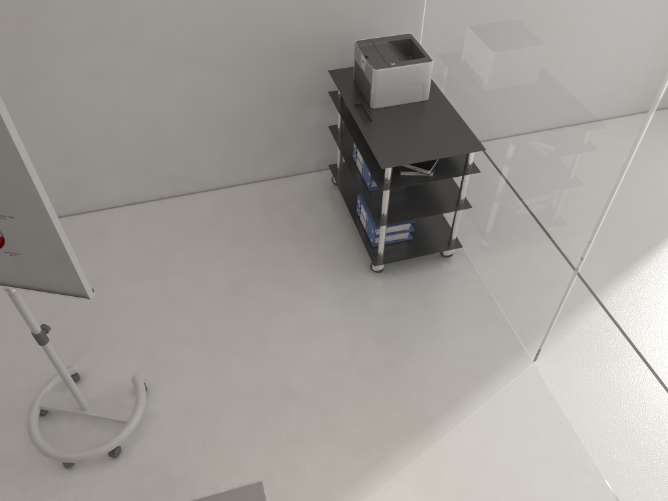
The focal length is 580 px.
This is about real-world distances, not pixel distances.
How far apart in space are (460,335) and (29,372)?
231cm

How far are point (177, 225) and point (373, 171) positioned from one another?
146 centimetres

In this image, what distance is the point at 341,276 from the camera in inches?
138

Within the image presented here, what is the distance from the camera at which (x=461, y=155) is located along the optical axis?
316 centimetres

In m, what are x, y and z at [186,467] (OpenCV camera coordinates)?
(-0.69, 1.01, 2.69)

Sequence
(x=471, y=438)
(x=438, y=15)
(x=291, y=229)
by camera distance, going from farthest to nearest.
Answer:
(x=291, y=229) > (x=438, y=15) > (x=471, y=438)

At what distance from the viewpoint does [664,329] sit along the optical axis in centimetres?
210

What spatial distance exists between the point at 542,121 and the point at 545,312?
0.94 m

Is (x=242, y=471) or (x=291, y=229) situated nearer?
(x=242, y=471)

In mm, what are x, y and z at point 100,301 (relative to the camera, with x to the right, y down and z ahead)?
(-1359, 294, 3361)

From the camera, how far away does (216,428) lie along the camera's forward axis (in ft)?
9.26

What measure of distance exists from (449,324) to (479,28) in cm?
158

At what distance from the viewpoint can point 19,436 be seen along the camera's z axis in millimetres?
2793

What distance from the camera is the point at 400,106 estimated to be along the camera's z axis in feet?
10.6

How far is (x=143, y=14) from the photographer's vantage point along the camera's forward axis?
309cm

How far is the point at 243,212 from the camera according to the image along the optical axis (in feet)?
12.7

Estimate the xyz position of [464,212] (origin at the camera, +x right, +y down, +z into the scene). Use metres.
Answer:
(0.80, -0.23, 3.54)

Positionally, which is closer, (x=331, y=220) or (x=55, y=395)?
(x=55, y=395)

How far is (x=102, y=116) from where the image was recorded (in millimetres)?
3431

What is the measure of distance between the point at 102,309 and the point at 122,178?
3.04ft

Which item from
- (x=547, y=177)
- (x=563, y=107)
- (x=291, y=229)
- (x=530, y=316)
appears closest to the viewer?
(x=563, y=107)

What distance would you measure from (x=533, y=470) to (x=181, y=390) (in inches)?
69.2

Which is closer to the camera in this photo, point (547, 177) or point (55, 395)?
point (547, 177)
